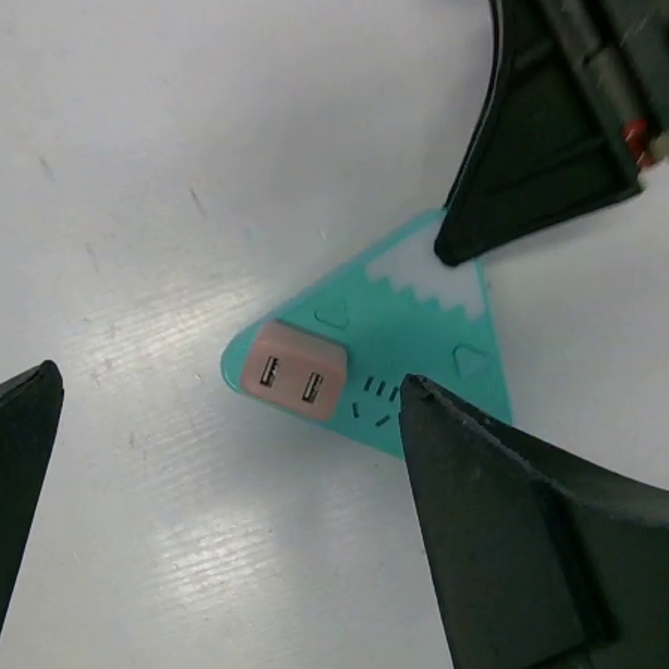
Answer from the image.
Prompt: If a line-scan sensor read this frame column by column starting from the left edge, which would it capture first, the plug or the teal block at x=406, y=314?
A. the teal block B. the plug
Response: B.

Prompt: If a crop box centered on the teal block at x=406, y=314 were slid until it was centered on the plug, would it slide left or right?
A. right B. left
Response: B.

